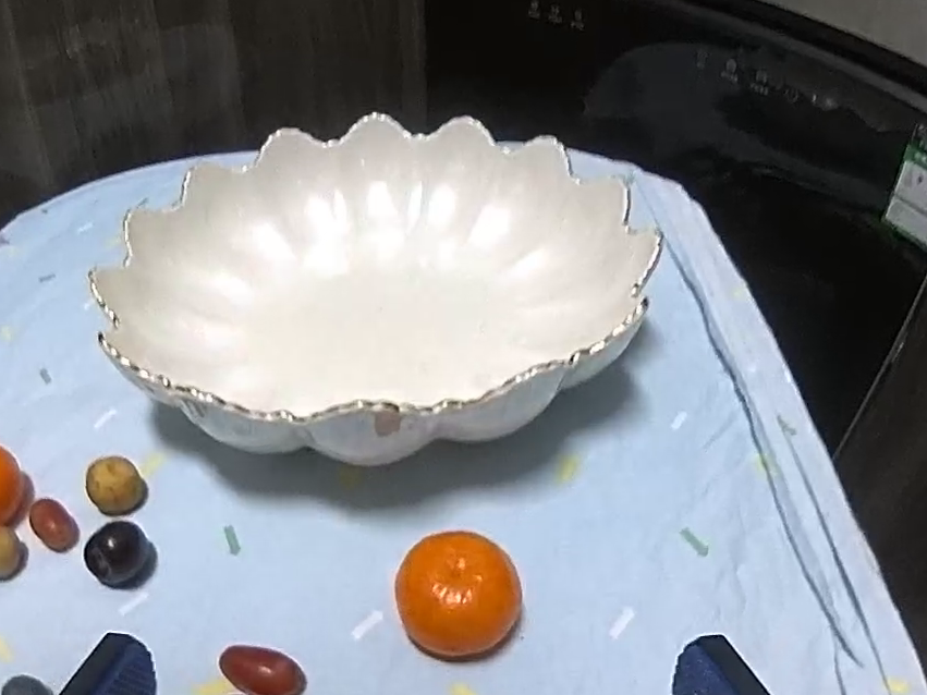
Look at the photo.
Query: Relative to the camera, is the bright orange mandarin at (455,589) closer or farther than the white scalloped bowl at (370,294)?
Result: Closer
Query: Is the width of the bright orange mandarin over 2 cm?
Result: Yes
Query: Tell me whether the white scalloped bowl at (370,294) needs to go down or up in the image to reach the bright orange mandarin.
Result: Down
